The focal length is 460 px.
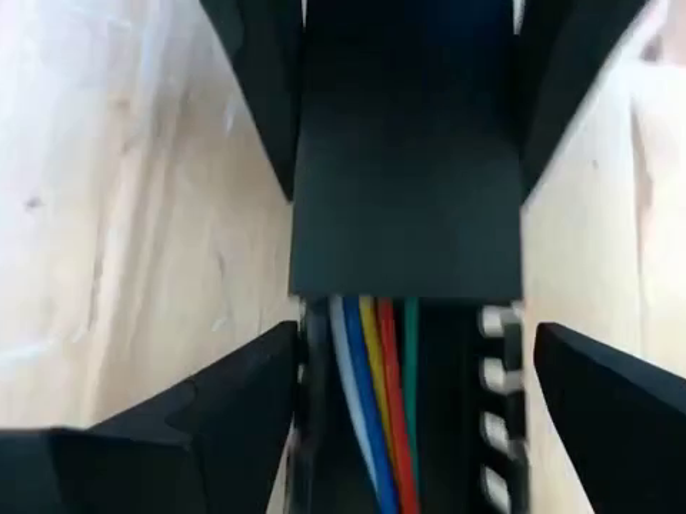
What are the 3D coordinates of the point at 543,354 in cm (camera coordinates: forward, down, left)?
(8.3, 1.8, -3.7)

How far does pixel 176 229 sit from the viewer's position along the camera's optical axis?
148 mm

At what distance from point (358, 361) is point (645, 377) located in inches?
2.41

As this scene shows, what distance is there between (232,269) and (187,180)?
0.106 ft

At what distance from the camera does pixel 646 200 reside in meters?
0.167

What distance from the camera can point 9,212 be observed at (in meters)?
0.144

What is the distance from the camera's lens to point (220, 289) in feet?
0.481

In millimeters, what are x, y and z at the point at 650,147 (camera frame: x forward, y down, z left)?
(170, -42, -117)

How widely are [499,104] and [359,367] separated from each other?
0.233 feet

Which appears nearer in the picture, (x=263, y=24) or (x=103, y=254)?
(x=263, y=24)

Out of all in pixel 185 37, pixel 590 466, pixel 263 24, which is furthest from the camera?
pixel 185 37

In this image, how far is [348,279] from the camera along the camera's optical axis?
0.339 ft

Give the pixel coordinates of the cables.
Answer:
[373,386]

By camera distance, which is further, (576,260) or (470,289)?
(576,260)

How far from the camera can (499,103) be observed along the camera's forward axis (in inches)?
4.24

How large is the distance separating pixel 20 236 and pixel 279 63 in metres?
0.102

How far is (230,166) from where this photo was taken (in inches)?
6.05

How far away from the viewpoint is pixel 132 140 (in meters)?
0.152
